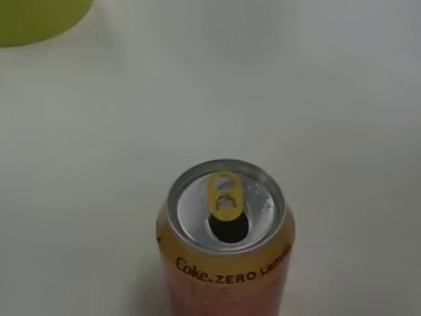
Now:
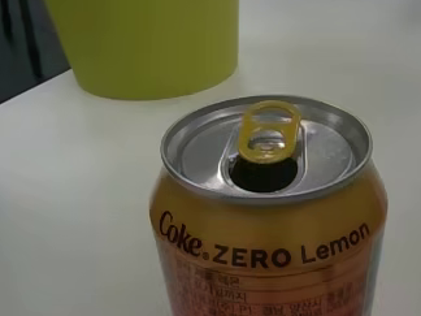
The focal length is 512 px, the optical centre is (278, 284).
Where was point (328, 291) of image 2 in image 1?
[272, 281]
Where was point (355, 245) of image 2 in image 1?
[284, 257]
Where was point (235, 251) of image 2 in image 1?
[227, 277]
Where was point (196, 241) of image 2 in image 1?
[204, 274]
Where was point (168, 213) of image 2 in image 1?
[182, 259]
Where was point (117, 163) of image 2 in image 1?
[26, 130]
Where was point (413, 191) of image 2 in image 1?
[285, 130]
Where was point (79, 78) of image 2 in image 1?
out of view
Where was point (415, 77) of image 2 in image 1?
out of view
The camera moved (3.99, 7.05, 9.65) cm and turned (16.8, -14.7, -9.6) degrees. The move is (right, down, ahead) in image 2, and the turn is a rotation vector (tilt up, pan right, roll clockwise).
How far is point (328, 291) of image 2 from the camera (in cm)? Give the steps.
Match in image 1: (272, 281)
Lens distortion: small
Without the rotation = (272, 281) rotated by (-16.8, 14.7, 9.6) degrees = (396, 448)
Disparity in y = 448 − 291 = 157 px
Pixels from centre = 448 − 284 = 164 px
Depth = (focal length × move down − pixels from centre × move ahead) ÷ disparity = (512 × 7.05 − 164 × 9.65) ÷ 157 = (3609.6 − 1582.6) ÷ 157 = 2027 ÷ 157 = 12.9 cm
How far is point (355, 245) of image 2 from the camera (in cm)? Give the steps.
Match in image 1: (284, 257)
Lens distortion: small
Without the rotation = (284, 257) rotated by (-16.8, 14.7, 9.6) degrees = (413, 425)
Disparity in y = 425 − 245 = 180 px
Pixels from centre = 425 − 284 = 141 px
Depth = (focal length × move down − pixels from centre × move ahead) ÷ disparity = (512 × 7.05 − 141 × 9.65) ÷ 180 = (3609.6 − 1360.65) ÷ 180 = 2248.95 ÷ 180 = 12.5 cm
